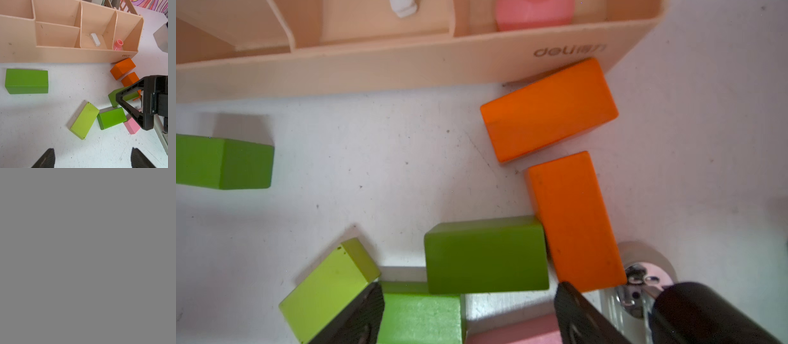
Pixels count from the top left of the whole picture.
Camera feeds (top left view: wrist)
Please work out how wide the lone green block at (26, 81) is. ~3.8 cm.
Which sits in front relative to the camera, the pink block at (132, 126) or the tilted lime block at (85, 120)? The tilted lime block.
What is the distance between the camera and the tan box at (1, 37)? ~15.4 cm.
